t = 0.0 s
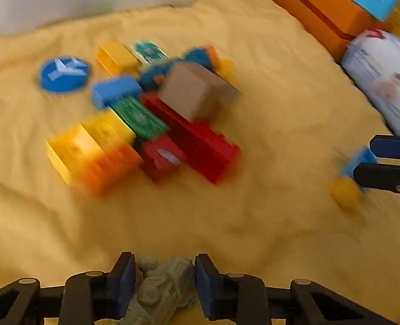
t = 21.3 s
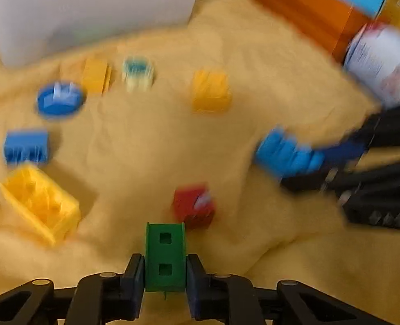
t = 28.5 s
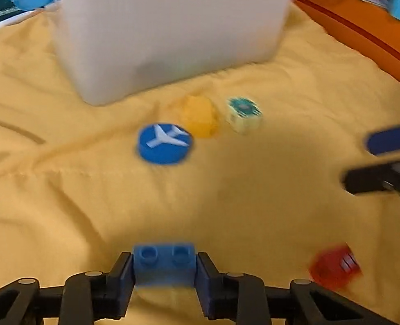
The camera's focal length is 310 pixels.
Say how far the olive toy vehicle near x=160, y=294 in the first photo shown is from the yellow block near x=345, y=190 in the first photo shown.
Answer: 6.9 inches
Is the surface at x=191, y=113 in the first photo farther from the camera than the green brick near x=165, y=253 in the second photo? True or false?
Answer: true
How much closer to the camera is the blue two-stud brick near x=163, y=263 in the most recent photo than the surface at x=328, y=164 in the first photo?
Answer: 4.8 inches
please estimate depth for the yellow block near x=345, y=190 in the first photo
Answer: 9.1 inches
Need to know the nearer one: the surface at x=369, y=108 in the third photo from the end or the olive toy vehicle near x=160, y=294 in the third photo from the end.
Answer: the olive toy vehicle near x=160, y=294 in the third photo from the end
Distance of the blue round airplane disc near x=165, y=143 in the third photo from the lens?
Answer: 8.5 inches
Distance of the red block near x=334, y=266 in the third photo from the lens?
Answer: 5.8 inches
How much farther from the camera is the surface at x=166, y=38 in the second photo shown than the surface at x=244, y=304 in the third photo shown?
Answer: 9.6 inches
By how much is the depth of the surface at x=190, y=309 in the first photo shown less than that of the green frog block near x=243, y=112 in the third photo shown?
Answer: 3.7 inches
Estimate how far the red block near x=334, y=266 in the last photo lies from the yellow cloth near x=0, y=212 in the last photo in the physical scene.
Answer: 8.0 inches
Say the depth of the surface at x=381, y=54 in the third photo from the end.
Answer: 14.0 inches
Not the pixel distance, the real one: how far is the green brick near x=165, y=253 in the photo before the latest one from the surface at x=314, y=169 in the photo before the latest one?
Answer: 4.8 inches
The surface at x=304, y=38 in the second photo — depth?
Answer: 15.6 inches
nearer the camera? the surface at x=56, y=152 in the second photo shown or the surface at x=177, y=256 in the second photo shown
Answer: the surface at x=177, y=256 in the second photo shown
